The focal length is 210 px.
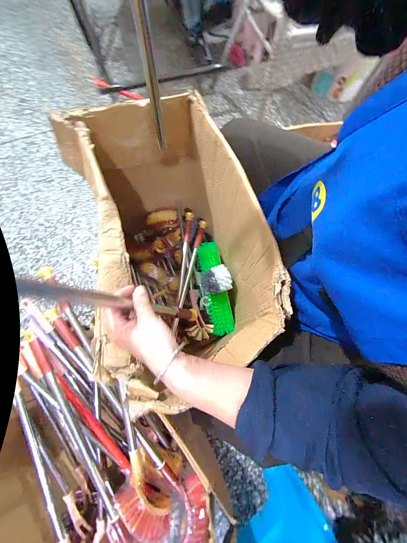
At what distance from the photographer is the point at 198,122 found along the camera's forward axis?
459mm

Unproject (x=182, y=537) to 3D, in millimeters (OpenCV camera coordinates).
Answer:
(-43, 547, 438)

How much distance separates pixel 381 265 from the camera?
0.173 m

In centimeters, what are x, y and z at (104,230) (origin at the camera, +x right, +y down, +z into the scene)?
(-16.9, -7.0, 36.2)

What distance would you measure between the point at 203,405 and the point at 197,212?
700 mm

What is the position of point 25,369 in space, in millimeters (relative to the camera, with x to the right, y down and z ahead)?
(-391, 214, 468)

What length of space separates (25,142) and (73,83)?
44.2 cm

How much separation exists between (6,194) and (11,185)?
0.048 metres

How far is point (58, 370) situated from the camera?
20.47 inches

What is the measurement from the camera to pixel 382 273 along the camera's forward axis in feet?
0.567

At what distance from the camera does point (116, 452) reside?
0.492 m

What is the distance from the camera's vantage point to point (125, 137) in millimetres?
475

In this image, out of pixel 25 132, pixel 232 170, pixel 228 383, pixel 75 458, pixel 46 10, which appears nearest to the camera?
pixel 228 383

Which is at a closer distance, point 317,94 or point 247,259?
point 247,259

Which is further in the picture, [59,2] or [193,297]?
[59,2]

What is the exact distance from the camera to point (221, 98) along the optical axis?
3.656 ft

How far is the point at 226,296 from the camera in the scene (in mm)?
686

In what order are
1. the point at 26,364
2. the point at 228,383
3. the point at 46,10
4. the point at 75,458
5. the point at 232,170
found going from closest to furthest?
the point at 228,383 < the point at 232,170 < the point at 26,364 < the point at 75,458 < the point at 46,10

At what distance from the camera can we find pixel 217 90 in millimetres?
1121

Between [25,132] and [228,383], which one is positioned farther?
[25,132]

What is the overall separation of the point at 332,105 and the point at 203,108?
3.650 feet

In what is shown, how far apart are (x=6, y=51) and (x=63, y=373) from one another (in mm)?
1802

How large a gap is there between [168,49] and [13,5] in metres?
1.088
